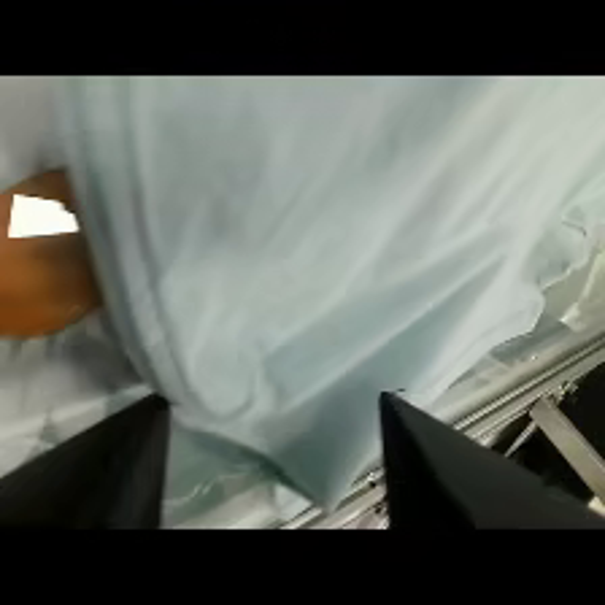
the surface at (x=33, y=174) camera distance ... 11.5cm
